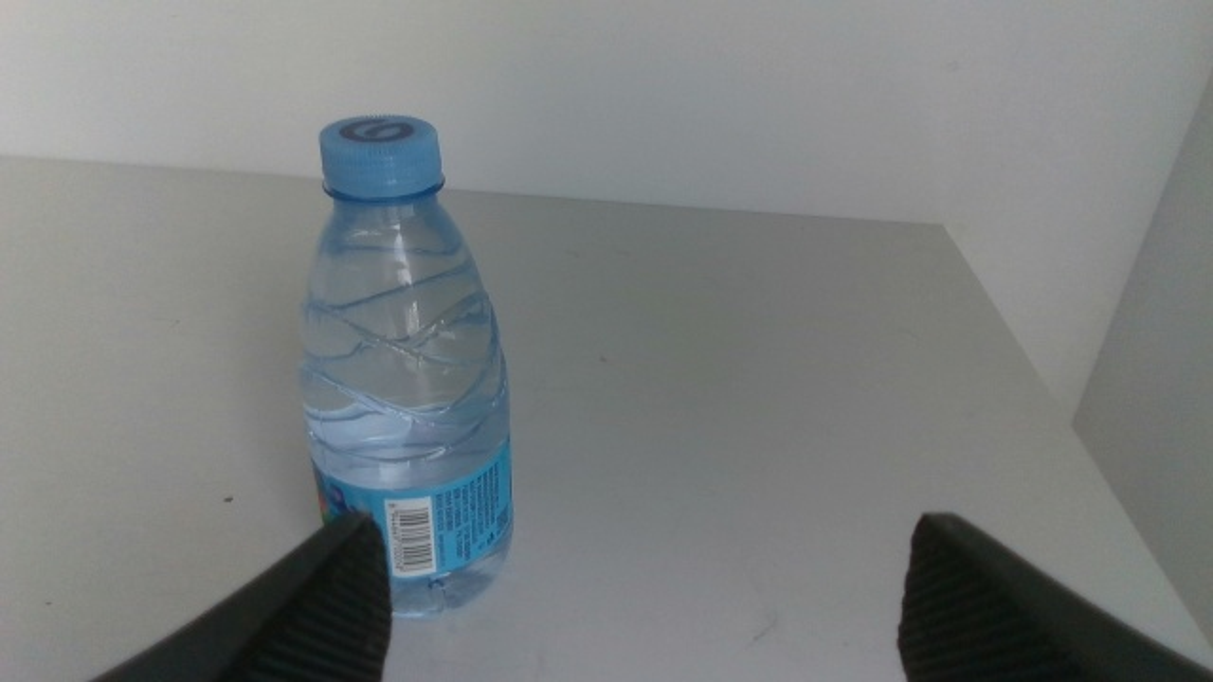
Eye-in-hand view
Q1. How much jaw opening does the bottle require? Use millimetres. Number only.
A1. 61

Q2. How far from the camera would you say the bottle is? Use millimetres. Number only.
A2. 243

